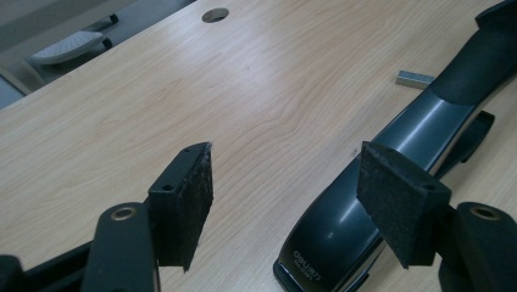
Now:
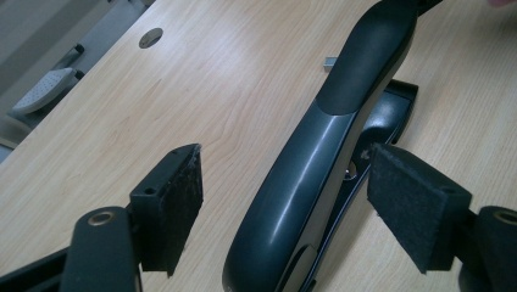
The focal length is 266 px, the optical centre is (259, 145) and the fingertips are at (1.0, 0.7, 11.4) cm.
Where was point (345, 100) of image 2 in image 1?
[465, 92]
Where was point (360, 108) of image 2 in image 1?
[478, 103]
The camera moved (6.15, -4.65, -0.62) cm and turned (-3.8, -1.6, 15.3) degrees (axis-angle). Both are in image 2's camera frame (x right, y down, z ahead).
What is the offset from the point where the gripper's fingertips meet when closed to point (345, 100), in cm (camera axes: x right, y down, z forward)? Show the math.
In image 1: (465, 92)
Lens distortion: small
With the camera's turn undone = (465, 92) rotated by (3.8, 1.6, -15.3) degrees = (457, 16)
Shift in x = 457 − 345 = 112 px
Pixels from centre = 457 − 259 = 198 px
Depth = (focal length × move right − pixels from centre × move ahead) / shift = (266 × 6.15 − 198 × (-0.62)) / 112 = (1635.9 − (-122.76)) / 112 = 1758.66 / 112 = 15.7 cm
Right of the camera = (x − centre x) × depth / focal length = (345 − 259) × 15.7 / 266 = 5.1 cm
Down from the camera = (y − centre y) × depth / focal length = (100 − 145) × 15.7 / 266 = -2.7 cm
From the fingertips = (right, down, depth) − fingertips = (5.1, -2.7, 15.7) − (1.0, 0.7, 11.4) = (4.1, -3.4, 4.3) cm
Is that point where the fingertips would close? no
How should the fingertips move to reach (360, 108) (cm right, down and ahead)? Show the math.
In image 1: (478, 103)
Lens distortion: small
With the camera's turn undone = (478, 103) rotated by (3.8, 1.6, -15.3) degrees = (473, 24)
Shift in x = 473 − 360 = 113 px
Pixels from centre = 473 − 259 = 214 px
Depth = (focal length × move right − pixels from centre × move ahead) / shift = (266 × 6.15 − 214 × (-0.62)) / 113 = (1635.9 − (-132.68)) / 113 = 1768.58 / 113 = 15.7 cm
Right of the camera = (x − centre x) × depth / focal length = (360 − 259) × 15.7 / 266 = 6.0 cm
Down from the camera = (y − centre y) × depth / focal length = (108 − 145) × 15.7 / 266 = -2.2 cm
From the fingertips = (right, down, depth) − fingertips = (6.0, -2.2, 15.7) − (1.0, 0.7, 11.4) = (5.0, -2.9, 4.3) cm
Is that point where the fingertips would close? no
